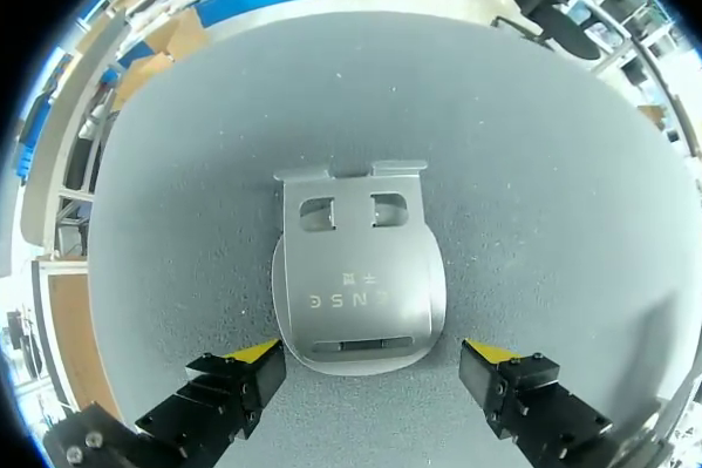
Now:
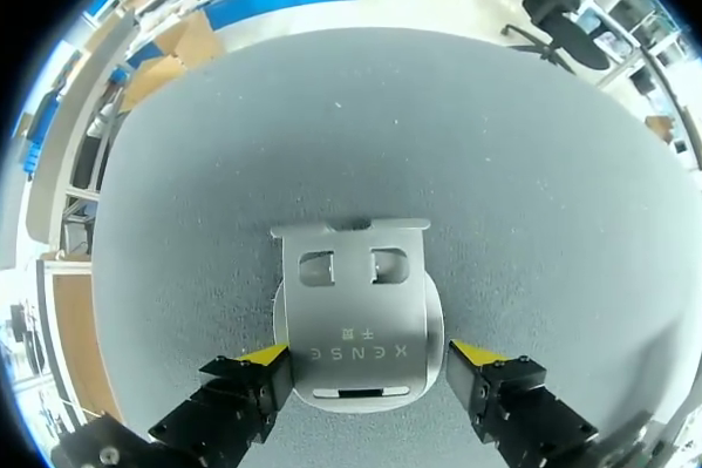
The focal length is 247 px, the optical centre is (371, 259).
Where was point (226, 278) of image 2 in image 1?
[227, 240]
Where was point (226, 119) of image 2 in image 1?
[228, 95]
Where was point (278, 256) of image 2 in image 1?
[279, 213]
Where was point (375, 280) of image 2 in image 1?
[375, 224]
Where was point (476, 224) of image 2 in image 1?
[471, 178]
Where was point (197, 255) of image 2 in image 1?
[198, 221]
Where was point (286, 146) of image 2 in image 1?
[286, 113]
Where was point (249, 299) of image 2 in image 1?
[249, 259]
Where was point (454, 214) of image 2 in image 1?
[449, 168]
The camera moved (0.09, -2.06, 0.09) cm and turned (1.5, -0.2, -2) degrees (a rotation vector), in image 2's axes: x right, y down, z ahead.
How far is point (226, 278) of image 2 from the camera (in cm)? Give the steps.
In image 1: (227, 240)
Lens distortion: too large to triangulate
Depth ≈ 11.8 cm
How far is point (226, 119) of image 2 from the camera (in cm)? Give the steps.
In image 1: (228, 95)
Lens distortion: too large to triangulate
Depth ≈ 12.2 cm
